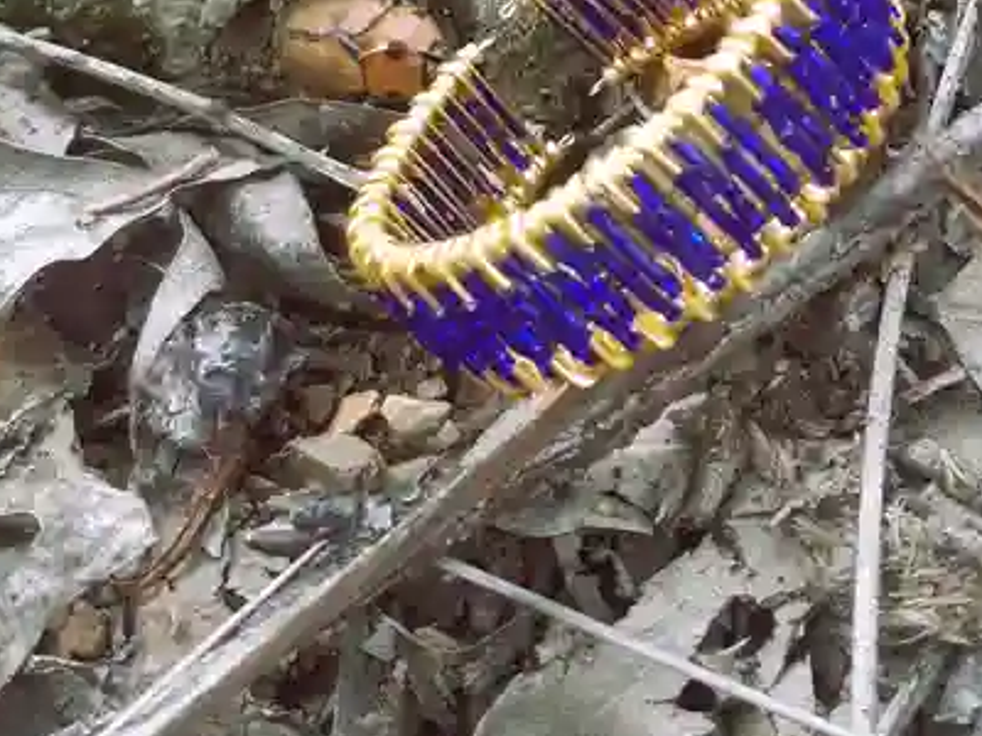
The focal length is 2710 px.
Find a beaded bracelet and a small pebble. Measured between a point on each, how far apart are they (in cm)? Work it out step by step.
Beaded bracelet: pixel (668, 168), depth ≈ 28.2 cm
Small pebble: pixel (332, 462), depth ≈ 29.0 cm
Difference across the image ≈ 4.8 cm
Depth difference = 29.0 − 28.2 = 0.8 cm
Total distance = √(difference across the image² + depth difference²) = √(4.8² + 0.8²) = 4.9 cm
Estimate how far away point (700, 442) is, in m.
0.290
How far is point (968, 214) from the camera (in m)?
0.289
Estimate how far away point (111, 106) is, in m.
0.324
